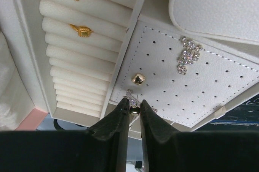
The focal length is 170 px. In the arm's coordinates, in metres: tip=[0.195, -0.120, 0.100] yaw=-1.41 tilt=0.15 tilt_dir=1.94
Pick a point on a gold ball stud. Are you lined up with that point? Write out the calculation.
Gold ball stud: at (138, 79)
Spot straight below the gripper: (135, 92)
Error right in the picture ≈ 0.002 m
Error up in the picture ≈ 0.021 m
Picture right, in the arm's axes = (cos(yaw), sin(yaw)) = (cos(-1.41), sin(-1.41)) = (0.160, -0.987)
Picture up, in the arm's axes = (-sin(yaw), cos(yaw)) = (0.987, 0.160)
Move = error right × picture right + error up × picture up = 0.002 × (0.160, -0.987) + 0.021 × (0.987, 0.160) = (0.021, 0.001) m
Target = tip + move = (0.195, -0.120) + (0.021, 0.001) = (0.216, -0.119) m
Length of the move = √(0.021² + 0.001²) = 0.021 m
Lined up (within 0.02 m)? 0.021 ≥ 0.02, so no
